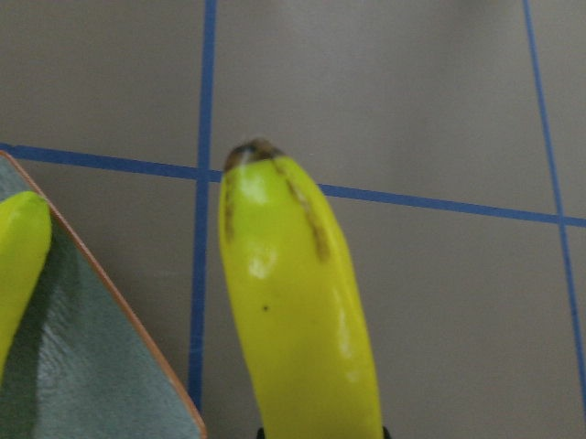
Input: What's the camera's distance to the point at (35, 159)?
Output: 30.9 centimetres.
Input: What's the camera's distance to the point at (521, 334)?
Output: 43.4 centimetres.
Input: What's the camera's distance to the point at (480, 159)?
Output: 46.0 centimetres.
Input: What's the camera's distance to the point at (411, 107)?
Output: 44.0 centimetres.
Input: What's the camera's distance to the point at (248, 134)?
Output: 37.1 centimetres.
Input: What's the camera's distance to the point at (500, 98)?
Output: 49.0 centimetres.
